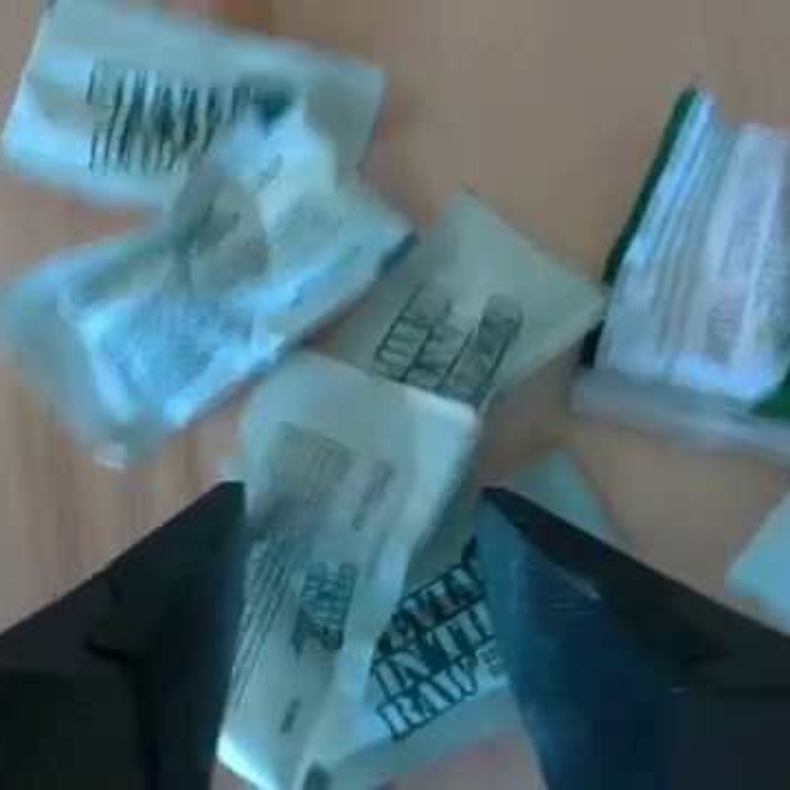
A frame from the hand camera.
Compared with the jaws, the packet at <143, 80> is off to the left.
The packet at <143, 80> has a depth from the camera of five inches.
The gripper, to aim squarely at the packet at <143, 80>, must move in the image up.
